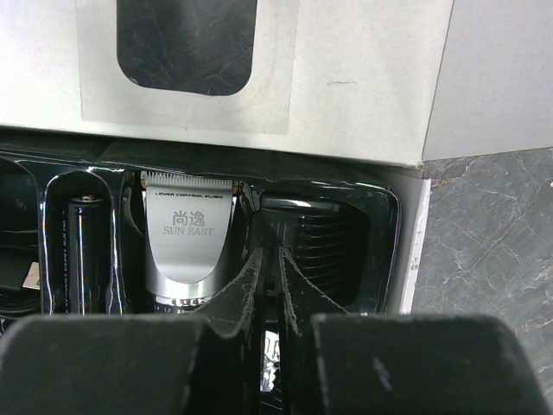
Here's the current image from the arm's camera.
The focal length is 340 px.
Less than 3 in between the lens and the spot at 15,265? Write 1 for yes and 0 for no.
0

Check whether the distance from the camera to the spot at 535,354 exceeds 0.8 in. Write 1 for yes and 0 for no.
1

I'd like the distance from the camera to the spot at 427,103.
Estimated at 5.0 in.

